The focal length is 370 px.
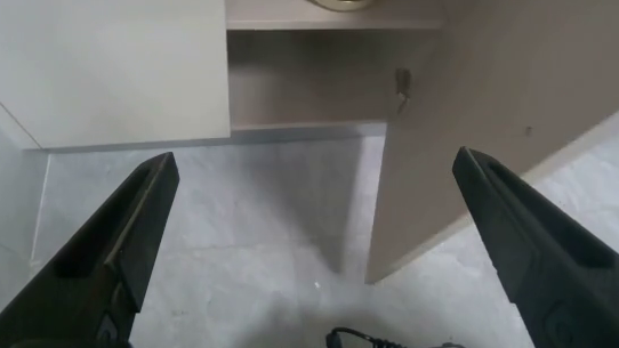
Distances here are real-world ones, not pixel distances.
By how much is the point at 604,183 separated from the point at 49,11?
1349mm

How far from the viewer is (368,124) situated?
3.179ft

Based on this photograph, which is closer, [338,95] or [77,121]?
[77,121]

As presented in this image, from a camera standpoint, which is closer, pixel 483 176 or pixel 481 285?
pixel 483 176

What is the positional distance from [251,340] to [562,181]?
3.042ft

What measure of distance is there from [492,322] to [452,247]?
0.185 m

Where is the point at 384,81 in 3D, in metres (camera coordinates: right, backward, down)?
(0.181, -0.921, -0.225)

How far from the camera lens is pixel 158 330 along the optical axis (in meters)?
0.739

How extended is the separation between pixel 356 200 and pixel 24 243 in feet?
2.426

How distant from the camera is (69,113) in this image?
0.673m

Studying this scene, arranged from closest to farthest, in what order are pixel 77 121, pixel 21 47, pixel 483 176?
pixel 483 176, pixel 21 47, pixel 77 121

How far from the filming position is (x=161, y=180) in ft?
0.367

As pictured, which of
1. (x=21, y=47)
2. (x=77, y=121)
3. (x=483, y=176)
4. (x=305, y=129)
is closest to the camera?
(x=483, y=176)

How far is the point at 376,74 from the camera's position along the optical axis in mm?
935

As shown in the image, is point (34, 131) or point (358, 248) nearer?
point (34, 131)

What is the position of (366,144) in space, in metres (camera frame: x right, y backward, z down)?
(0.151, -1.012, -0.079)

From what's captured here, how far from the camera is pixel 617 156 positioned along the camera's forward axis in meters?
1.131

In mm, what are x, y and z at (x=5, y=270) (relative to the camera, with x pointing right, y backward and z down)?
(-573, -664, 183)

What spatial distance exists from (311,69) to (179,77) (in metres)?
0.358

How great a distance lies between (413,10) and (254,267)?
600 millimetres

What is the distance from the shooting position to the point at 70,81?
1.973ft

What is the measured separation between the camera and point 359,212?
3.048 ft

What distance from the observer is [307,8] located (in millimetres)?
602
